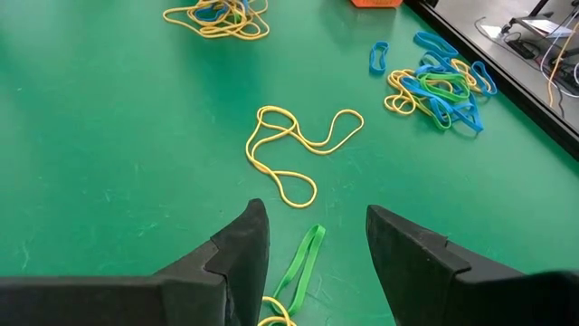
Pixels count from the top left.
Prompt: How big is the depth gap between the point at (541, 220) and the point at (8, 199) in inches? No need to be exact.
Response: 3 inches

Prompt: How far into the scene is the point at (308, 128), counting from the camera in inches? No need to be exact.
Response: 12 inches

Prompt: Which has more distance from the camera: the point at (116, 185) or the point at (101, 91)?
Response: The point at (101, 91)

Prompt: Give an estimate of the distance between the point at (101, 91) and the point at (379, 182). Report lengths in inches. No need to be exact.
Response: 12 inches

